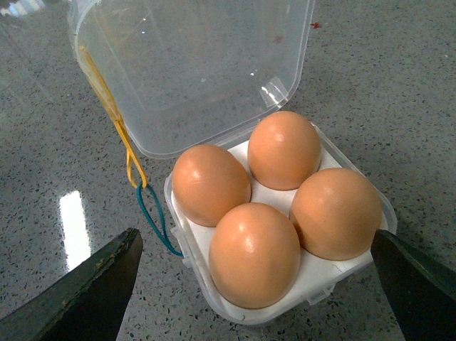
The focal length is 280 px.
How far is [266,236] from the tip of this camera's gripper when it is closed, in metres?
0.016

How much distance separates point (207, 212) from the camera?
0.461 feet

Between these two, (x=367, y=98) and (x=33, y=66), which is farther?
(x=33, y=66)

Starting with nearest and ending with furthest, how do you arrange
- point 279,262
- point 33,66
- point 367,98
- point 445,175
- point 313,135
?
point 279,262, point 313,135, point 445,175, point 367,98, point 33,66

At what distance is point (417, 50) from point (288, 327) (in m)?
0.258

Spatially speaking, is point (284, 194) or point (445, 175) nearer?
point (284, 194)

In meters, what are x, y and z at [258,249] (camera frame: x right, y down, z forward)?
(0.012, 0.030, 0.112)

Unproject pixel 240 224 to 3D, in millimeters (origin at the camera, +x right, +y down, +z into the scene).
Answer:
(5, 21, 118)

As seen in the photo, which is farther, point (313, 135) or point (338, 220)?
point (313, 135)

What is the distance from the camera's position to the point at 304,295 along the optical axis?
4.78 inches

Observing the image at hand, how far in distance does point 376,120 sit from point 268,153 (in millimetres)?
117

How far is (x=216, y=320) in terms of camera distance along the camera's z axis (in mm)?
151

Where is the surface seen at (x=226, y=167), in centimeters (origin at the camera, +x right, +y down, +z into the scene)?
(-0.1, -0.3, 14.1)

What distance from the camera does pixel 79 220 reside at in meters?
0.202

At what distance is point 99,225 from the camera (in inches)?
7.74

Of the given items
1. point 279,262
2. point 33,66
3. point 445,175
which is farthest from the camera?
point 33,66

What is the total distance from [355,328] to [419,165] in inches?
4.43

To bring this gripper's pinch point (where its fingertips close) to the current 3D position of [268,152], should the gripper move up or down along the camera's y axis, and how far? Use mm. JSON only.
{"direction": "up", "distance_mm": 33}

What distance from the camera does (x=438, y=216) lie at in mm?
163

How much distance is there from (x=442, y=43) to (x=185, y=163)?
265mm

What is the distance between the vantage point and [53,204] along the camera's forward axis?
0.214 meters

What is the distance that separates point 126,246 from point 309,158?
0.098 meters

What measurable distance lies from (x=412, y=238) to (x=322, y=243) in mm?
73

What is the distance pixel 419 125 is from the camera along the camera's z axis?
20.3 centimetres

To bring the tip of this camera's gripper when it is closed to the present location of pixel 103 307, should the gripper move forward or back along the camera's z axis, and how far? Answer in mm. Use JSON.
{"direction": "back", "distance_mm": 25}

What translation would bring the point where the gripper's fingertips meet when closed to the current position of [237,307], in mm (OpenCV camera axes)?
(-4, 36, 22)

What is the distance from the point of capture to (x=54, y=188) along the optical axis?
224mm
